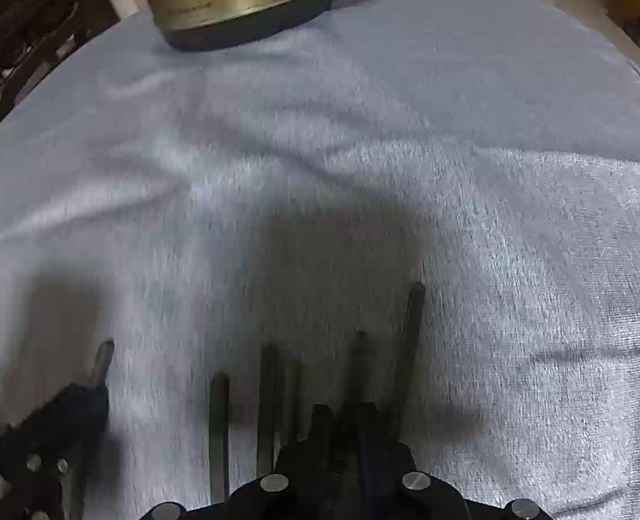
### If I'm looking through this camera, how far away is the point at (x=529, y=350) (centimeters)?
11.2 centimeters

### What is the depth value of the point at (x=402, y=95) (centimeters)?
17.4 centimeters

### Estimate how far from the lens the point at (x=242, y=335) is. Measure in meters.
0.129 meters

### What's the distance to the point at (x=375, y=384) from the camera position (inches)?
4.6 inches

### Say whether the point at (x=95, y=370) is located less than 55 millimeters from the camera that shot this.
no

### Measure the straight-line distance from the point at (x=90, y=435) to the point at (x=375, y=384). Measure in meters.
0.120 meters

